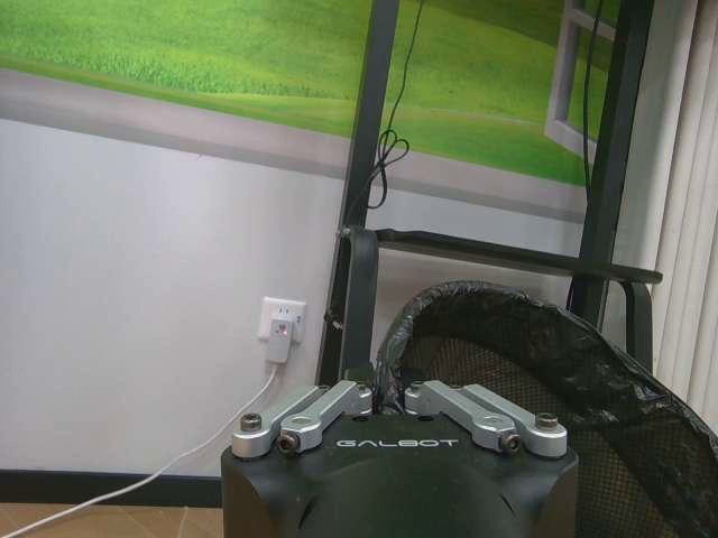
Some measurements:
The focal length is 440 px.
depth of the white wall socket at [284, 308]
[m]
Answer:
0.882
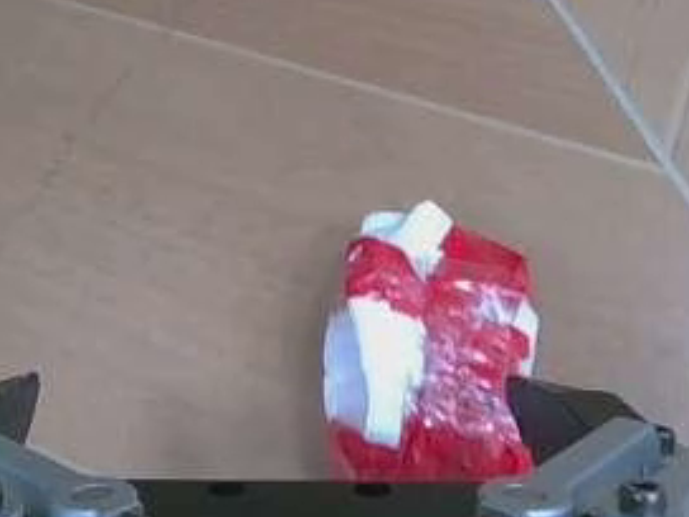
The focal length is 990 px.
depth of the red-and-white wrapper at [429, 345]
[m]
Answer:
0.261
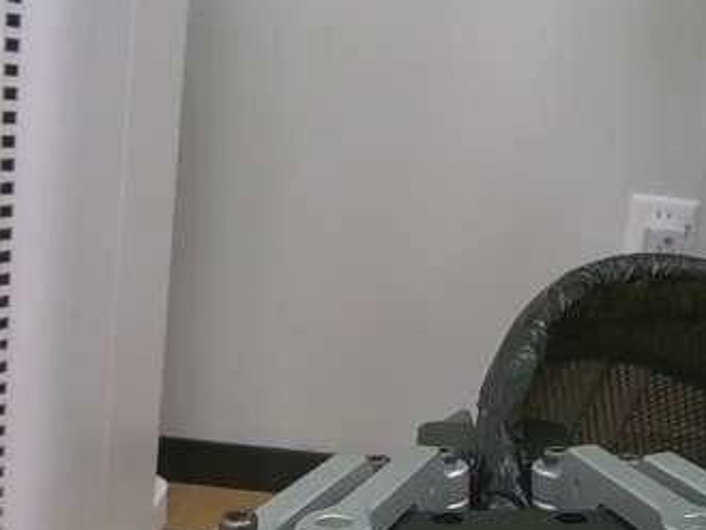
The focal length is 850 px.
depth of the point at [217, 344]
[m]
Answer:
1.086
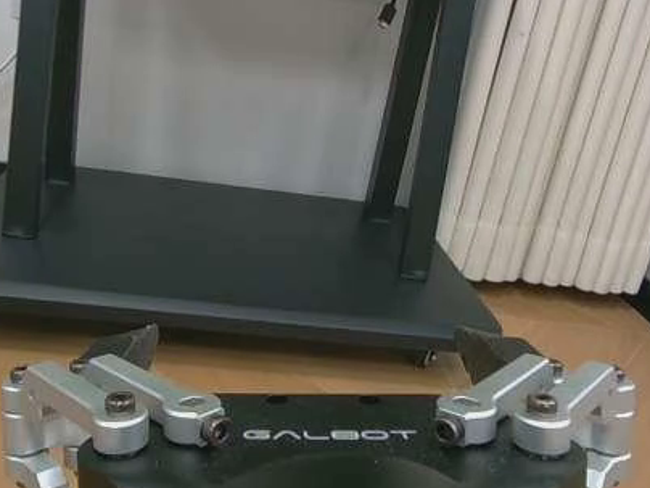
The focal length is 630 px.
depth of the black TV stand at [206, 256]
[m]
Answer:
0.829
